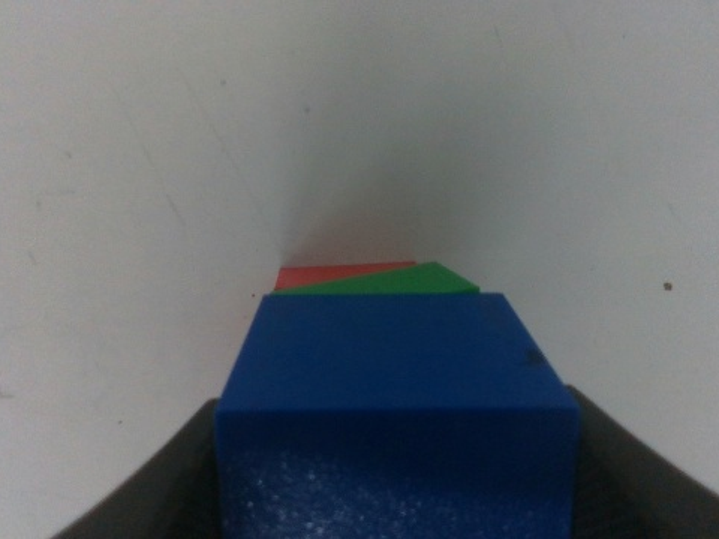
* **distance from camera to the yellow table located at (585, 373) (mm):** no yellow table in view
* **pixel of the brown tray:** no brown tray visible
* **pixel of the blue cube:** (393, 412)
